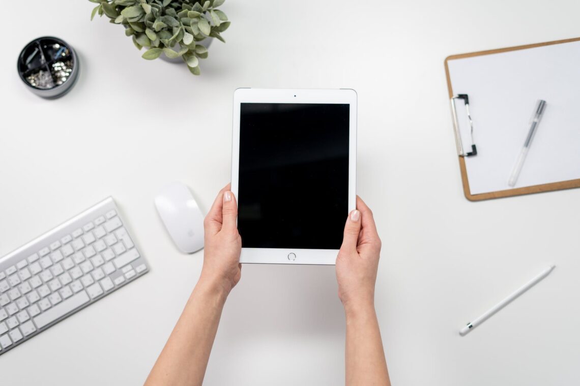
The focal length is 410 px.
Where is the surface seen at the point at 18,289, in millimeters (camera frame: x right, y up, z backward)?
(-462, -165, -702)

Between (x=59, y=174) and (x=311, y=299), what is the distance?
502 millimetres

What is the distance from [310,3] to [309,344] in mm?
622

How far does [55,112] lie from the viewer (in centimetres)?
75

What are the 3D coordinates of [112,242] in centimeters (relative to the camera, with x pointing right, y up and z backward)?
(-31, -9, -71)

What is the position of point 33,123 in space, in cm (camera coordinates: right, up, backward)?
(-47, 13, -75)

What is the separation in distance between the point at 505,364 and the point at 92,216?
0.75 metres

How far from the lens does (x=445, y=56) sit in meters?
0.77

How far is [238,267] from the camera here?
0.68 meters

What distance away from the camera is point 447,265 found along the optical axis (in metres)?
0.72

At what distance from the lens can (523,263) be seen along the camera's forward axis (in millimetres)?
724

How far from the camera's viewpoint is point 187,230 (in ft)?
2.33

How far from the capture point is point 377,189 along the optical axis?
0.74 m

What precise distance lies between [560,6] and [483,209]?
1.38ft

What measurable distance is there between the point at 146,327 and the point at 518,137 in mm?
740

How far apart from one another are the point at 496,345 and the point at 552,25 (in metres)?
0.60

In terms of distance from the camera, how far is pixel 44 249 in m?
0.71

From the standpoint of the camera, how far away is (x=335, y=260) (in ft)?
2.18
